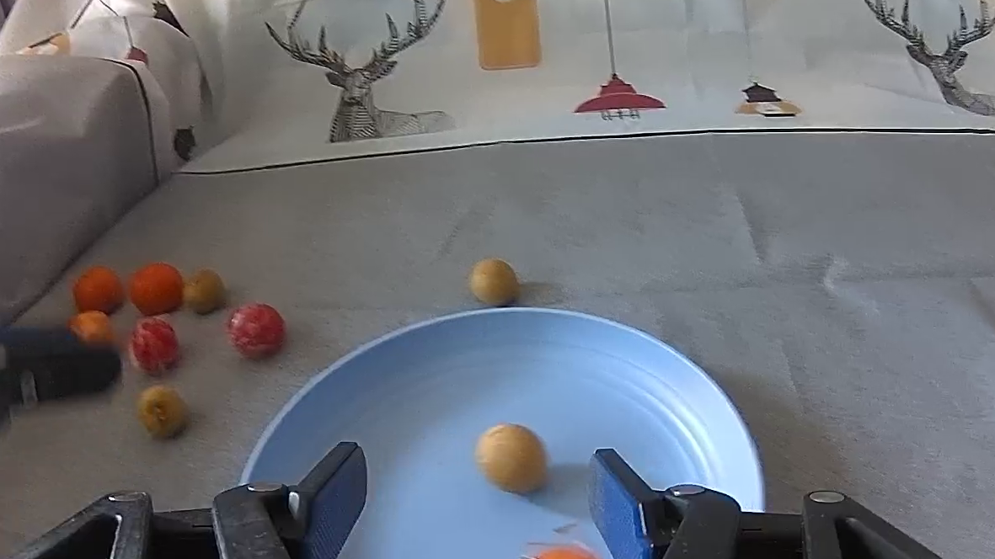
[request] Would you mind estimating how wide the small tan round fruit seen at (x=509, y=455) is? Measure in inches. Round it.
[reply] 1 in.
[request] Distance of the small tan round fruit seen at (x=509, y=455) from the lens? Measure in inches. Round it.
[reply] 9 in.
